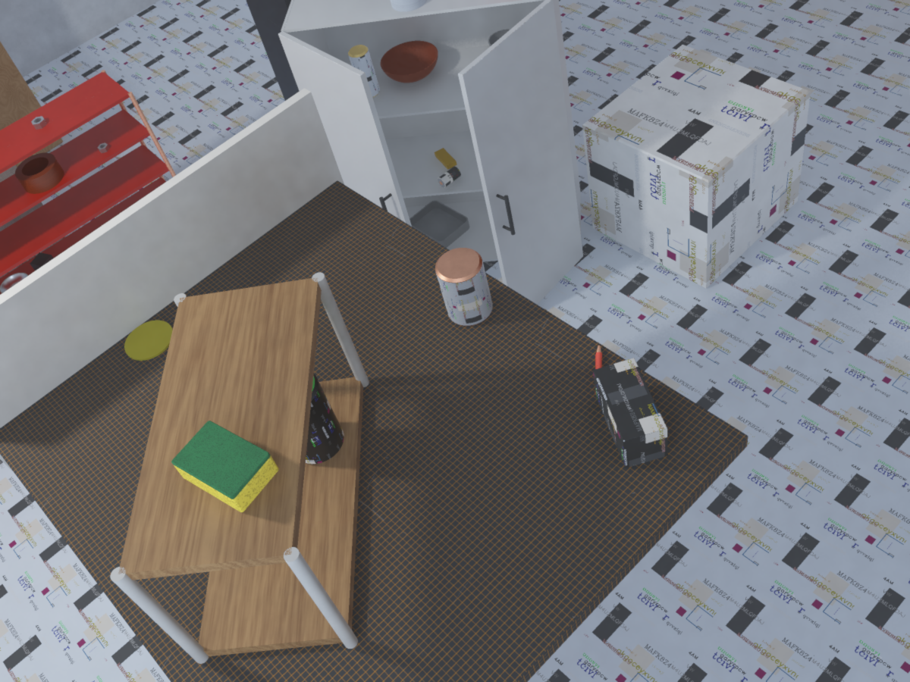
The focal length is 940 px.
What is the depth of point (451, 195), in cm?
299.9
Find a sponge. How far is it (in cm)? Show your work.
Pixel: (225, 465)
Edge pixels: (208, 492), (241, 437)
Apparent size = √((241 − 208)² + (492 − 437)²) = 64 px
Actual size ≈ 7.2 cm
Depth = focal length × actual size / apparent size = 940 × 7.2 / 64 = 105.8 cm
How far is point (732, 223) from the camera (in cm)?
252.2
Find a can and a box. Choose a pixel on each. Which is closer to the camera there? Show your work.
Can: pixel (464, 286), depth ≈ 143.7 cm
Box: pixel (630, 413), depth ≈ 126.7 cm
Depths: 126.7 < 143.7
Closer to the camera: box
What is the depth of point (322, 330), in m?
1.566
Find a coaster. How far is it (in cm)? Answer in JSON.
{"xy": [149, 340], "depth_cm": 162.0}
